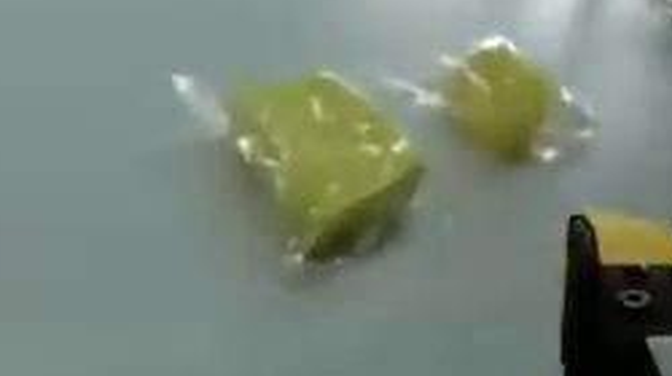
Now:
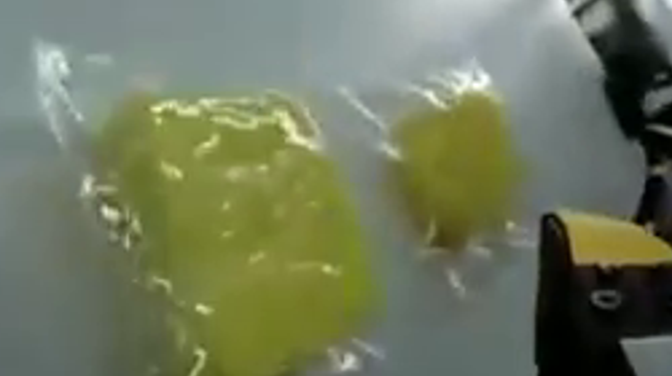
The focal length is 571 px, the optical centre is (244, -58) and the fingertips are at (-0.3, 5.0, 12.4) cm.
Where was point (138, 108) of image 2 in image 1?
[247, 88]
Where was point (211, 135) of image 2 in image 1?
[291, 93]
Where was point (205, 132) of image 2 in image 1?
[288, 92]
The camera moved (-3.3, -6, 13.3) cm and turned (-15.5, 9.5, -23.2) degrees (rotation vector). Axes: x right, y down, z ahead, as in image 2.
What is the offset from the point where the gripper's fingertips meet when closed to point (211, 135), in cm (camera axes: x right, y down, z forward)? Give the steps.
Match in image 1: (291, 93)
Lens distortion: small
Without the rotation = (291, 93) rotated by (15.5, -9.5, 23.2) degrees = (167, -73)
Parallax in y = -73 - 135 = -208 px
Pixels from centre = -73 - (-58) = -15 px
Depth = (focal length * move down - pixels from centre * move ahead) / parallax = (571 * (-6) - (-15) * 13.3) / (-208) = (-3426 - (-199.5)) / (-208) = -3226.5 / (-208) = 15.5 cm
Right of the camera ~ -1.0 cm
Down from the camera ~ 5.5 cm
From the fingertips = (right, down, depth) - fingertips = (-1.0, 5.5, 15.5) - (-0.3, 5.0, 12.4) = (-0.7, 0.5, 3.1) cm
Is that point where the fingertips would close? no
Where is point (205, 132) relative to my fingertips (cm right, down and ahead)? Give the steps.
Match in image 1: (288, 92)
Lens distortion: small
Without the rotation = (288, 92) rotated by (15.5, -9.5, 23.2) degrees = (165, -75)
Parallax in y = -75 - 132 = -207 px
Pixels from centre = -75 - (-58) = -17 px
Depth = (focal length * move down - pixels from centre * move ahead) / parallax = (571 * (-6) - (-17) * 13.3) / (-207) = (-3426 - (-226.1)) / (-207) = -3199.9 / (-207) = 15.5 cm
Right of the camera ~ -1.1 cm
Down from the camera ~ 5.4 cm
From the fingertips = (right, down, depth) - fingertips = (-1.1, 5.4, 15.5) - (-0.3, 5.0, 12.4) = (-0.8, 0.4, 3.1) cm
Is that point where the fingertips would close? no
